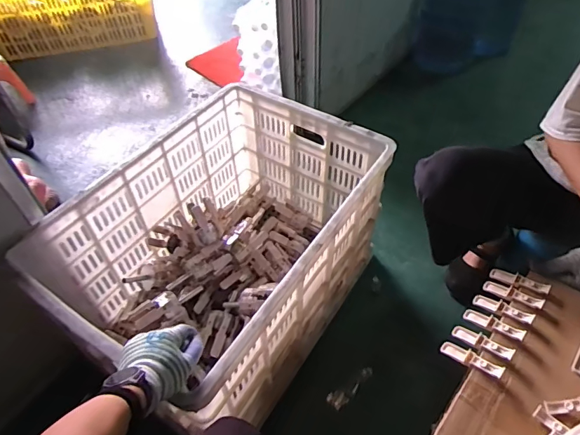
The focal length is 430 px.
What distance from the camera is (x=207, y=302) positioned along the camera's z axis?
1.14 metres

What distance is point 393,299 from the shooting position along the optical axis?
1139 millimetres

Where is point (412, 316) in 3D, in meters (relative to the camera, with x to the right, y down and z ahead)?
(0.312, 0.251, 1.097)

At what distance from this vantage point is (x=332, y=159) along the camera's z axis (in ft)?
3.62

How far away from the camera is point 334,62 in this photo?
4.942ft

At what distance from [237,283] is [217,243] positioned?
122mm

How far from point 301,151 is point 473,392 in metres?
0.72

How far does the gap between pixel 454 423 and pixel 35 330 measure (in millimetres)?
930

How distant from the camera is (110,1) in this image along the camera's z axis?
6.698 ft

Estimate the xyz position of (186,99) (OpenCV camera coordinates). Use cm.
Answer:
(-45.1, -51.8, 190.9)

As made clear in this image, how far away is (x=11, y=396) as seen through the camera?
112.0 cm

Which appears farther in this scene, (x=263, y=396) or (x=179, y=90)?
(x=179, y=90)

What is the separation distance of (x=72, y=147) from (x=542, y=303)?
5.842 ft

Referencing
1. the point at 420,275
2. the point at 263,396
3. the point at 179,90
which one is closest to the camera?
the point at 263,396

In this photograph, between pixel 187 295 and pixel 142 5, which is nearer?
pixel 187 295

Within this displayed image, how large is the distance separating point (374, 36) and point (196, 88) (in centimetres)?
80.4

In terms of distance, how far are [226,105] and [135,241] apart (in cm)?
41.7

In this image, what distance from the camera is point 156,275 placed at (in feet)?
3.71

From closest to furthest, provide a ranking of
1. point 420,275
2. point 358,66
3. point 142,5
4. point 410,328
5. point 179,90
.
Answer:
1. point 410,328
2. point 420,275
3. point 358,66
4. point 179,90
5. point 142,5

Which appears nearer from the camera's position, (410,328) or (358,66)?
(410,328)

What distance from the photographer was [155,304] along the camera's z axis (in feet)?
3.42

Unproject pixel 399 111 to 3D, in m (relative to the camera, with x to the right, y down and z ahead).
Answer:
(0.428, -0.413, 1.668)

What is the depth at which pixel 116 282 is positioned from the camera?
3.679ft
